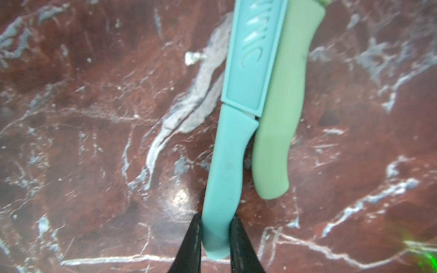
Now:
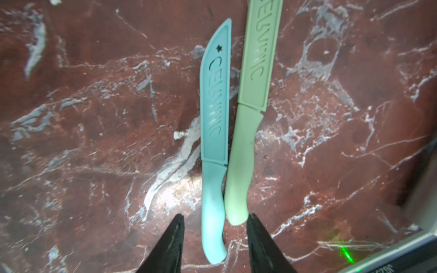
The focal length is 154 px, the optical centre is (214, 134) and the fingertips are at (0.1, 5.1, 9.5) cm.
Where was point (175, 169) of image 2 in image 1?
[187, 113]
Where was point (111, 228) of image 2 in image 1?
[107, 197]
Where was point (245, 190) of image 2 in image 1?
[285, 148]
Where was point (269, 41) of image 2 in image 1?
out of view
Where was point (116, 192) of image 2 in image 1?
[111, 146]
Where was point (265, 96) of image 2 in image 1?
out of view
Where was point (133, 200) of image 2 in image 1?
[132, 158]
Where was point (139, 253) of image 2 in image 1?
[141, 234]
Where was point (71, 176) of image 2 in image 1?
[57, 122]
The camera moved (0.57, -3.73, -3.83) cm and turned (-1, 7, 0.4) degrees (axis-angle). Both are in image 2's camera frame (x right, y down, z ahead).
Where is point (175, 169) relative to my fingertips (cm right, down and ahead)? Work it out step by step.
Match in image 1: (187, 113)
Lens distortion: small
Without the rotation = (187, 113) rotated by (1, -7, -0.4) degrees = (167, 110)
Shift in y = 110 - 169 = -59 px
Pixels from centre = 110 - 134 = -24 px
Depth = (focal length * move down - pixels from centre * move ahead) / shift = (154 * (-3.73) - (-24) * (-3.83)) / (-59) = (-574.42 - 91.92) / (-59) = -666.34 / (-59) = 11.3 cm
Right of the camera: about -2.9 cm
Down from the camera: about 2.4 cm
Offset = (right, down, depth) - fingertips = (-2.9, 2.4, 11.3) - (0.1, 5.1, 9.5) = (-3.0, -2.7, 1.8) cm
Between the fingers? no
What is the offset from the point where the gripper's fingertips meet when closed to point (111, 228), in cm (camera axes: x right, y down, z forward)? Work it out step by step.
Match in image 1: (107, 197)
Lens distortion: small
Without the rotation = (107, 197) rotated by (1, -7, -0.4) degrees = (78, 201)
Shift in x = 78 - 111 = -33 px
Pixels from centre = 78 - 214 = -136 px
Depth = (focal length * move right - pixels from centre * move ahead) / shift = (154 * 0.57 - (-136) * (-3.83)) / (-33) = (87.78 - 520.88) / (-33) = -433.1 / (-33) = 13.1 cm
Right of the camera: about -8.8 cm
Down from the camera: about 7.5 cm
Offset = (right, down, depth) - fingertips = (-8.8, 7.5, 13.1) - (0.1, 5.1, 9.5) = (-8.9, 2.4, 3.6) cm
Between the fingers? no
